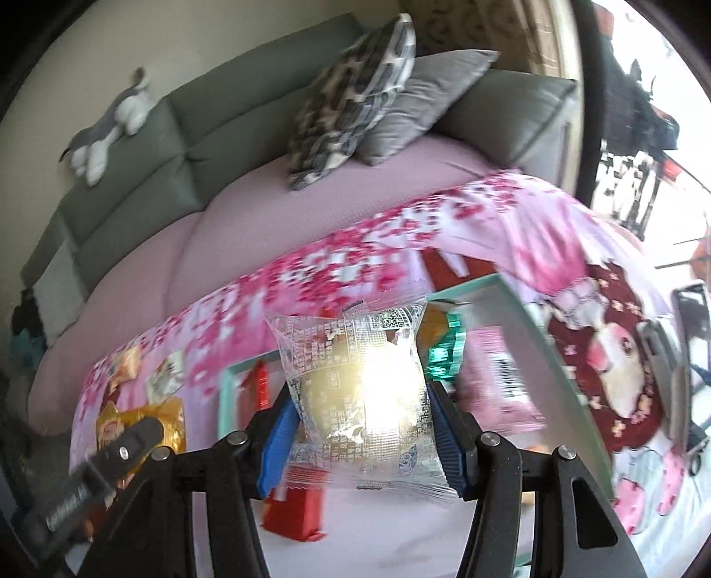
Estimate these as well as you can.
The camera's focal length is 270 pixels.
Q: How far away from the viewer does the surface at (374, 448) sit?
A: 0.101m
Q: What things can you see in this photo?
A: A black gripper, a clear snack packet, a tray with other small packets, a pink patterned tablecloth, and a sofa with cushions and a plush toy.
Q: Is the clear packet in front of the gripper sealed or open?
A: It looks sealed.
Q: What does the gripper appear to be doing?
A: It seems to be picking up or placing a wrapped snack at a tray of small packets.
Q: distance between the surface at (339, 184) and the surface at (472, 439)?
A: 0.482m
Q: Where along the depth axis is the teal tray near (520, 311), counting from the camera?
A: 0.215m
